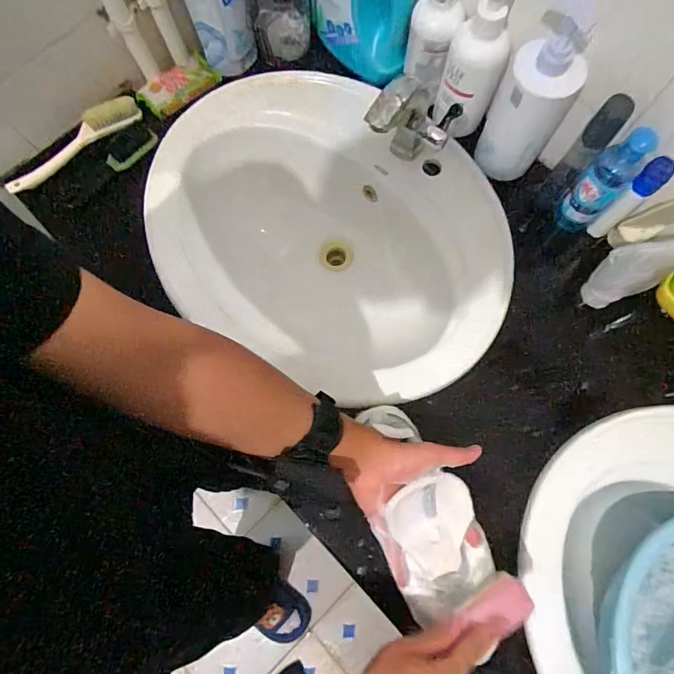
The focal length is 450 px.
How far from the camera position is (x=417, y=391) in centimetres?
56.7

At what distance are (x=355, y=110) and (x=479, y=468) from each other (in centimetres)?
61.7

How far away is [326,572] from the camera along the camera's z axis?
48.60 inches

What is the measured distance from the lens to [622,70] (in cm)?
49.2

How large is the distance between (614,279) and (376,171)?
354 millimetres

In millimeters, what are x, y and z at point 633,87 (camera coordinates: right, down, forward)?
(326, -274, 491)

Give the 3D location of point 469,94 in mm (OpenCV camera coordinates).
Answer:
(175, -320, 591)

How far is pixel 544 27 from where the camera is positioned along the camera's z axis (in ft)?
1.63

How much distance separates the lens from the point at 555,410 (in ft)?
2.45

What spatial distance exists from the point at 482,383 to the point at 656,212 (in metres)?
0.37

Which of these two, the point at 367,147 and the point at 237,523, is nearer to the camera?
the point at 367,147

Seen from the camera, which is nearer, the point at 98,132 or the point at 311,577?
the point at 98,132

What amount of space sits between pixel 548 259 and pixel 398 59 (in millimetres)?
373

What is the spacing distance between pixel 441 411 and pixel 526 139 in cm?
47.2

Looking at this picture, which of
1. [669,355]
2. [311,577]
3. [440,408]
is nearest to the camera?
[669,355]

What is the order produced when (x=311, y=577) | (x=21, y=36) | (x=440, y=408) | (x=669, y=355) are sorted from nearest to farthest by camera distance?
(x=21, y=36) < (x=669, y=355) < (x=440, y=408) < (x=311, y=577)

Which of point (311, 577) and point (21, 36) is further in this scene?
point (311, 577)

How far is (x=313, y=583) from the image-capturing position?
122.2 cm

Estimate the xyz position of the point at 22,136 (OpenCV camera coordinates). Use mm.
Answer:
(-449, -286, 639)

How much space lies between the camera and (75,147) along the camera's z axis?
653 mm

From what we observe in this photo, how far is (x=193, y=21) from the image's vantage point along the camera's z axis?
0.64 m

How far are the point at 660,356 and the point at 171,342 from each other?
0.68 meters

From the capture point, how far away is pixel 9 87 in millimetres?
600
